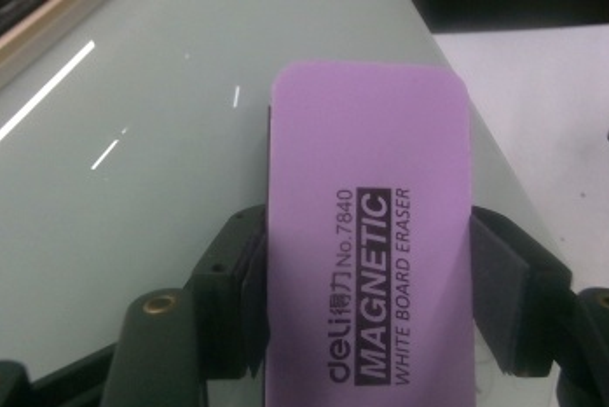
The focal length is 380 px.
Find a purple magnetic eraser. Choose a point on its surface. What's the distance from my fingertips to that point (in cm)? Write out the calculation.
Where the fingertips would meet: at (360, 234), depth ≈ 11.4 cm
Purple magnetic eraser: at (370, 353), depth ≈ 7.8 cm
Ahead = object depth − fingertip depth = 7.8 − 11.4 = -3.6 cm
Right of the fingertips ≈ -0.1 cm
Down from the fingertips ≈ 2.2 cm
Straight-line distance = √(ahead² + right² + down²) = √((-3.6)² + (-0.1)² + 2.2²) = 4.2 cm
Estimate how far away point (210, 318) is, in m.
0.067
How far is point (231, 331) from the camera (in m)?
0.068
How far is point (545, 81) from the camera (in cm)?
39.6
